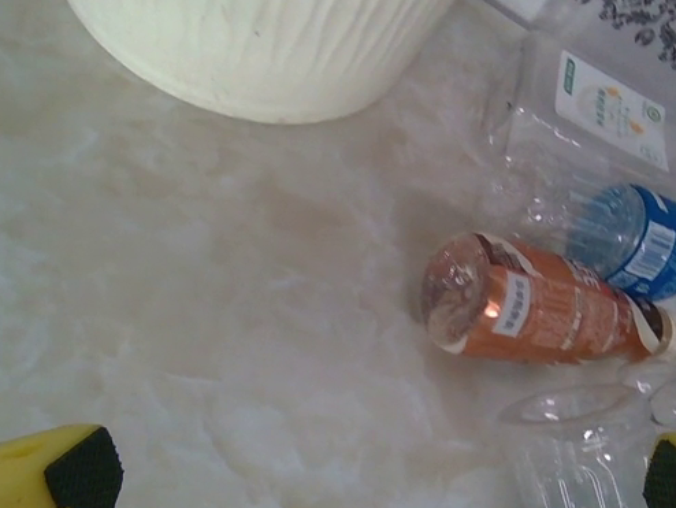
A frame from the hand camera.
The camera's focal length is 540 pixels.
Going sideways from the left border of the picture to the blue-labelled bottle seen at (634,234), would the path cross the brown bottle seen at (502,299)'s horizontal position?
yes

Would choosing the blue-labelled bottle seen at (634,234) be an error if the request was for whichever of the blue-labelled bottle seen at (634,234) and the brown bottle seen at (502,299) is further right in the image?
no

